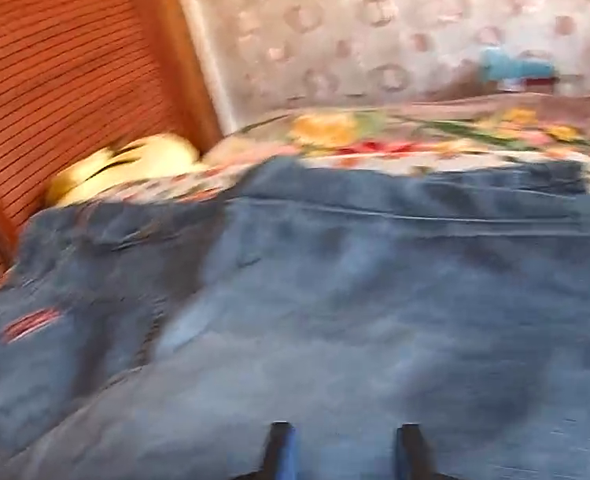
the spot at pixel 270,10 z-depth = 205 centimetres
depth reading for the spot at pixel 354,94 = 212 centimetres
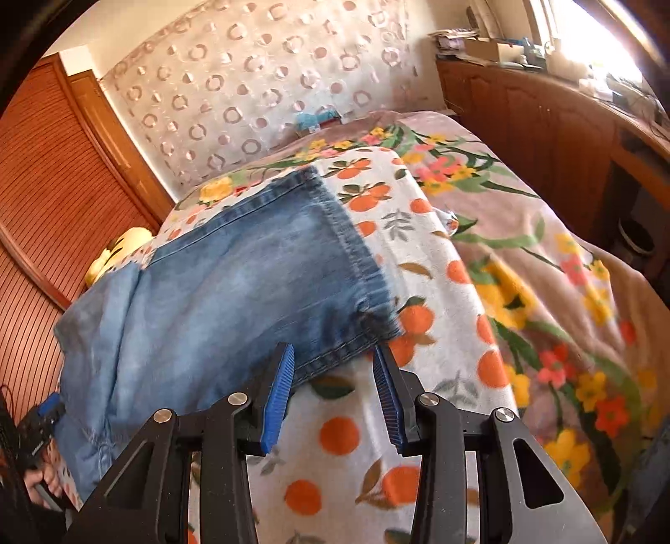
the spot at pixel 474,197 z-depth = 55 centimetres
depth reading for the spot at pixel 475,415 = 7 centimetres
